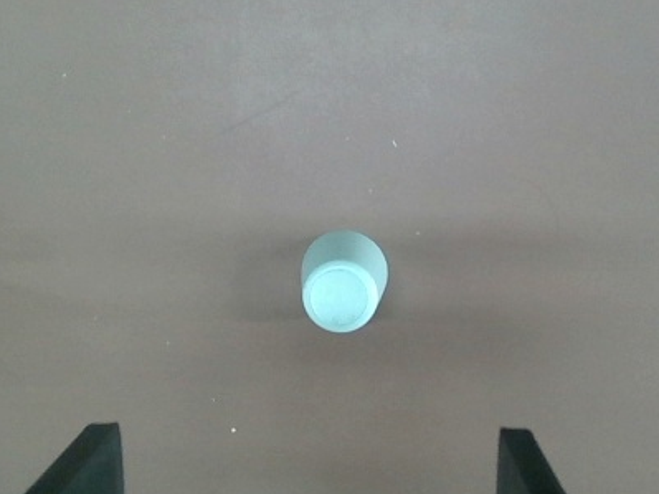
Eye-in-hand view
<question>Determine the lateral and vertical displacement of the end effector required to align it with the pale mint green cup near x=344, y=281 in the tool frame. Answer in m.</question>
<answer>The gripper should go 0.003 metres to the right and 0.028 metres down.</answer>
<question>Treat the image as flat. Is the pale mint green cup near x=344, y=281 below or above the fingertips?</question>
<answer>In the image, the pale mint green cup near x=344, y=281 is above the fingertips.</answer>
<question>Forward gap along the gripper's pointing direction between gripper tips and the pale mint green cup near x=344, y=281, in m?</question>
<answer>I'd say 0.307 metres.</answer>
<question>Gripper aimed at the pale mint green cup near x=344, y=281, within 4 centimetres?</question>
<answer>yes</answer>
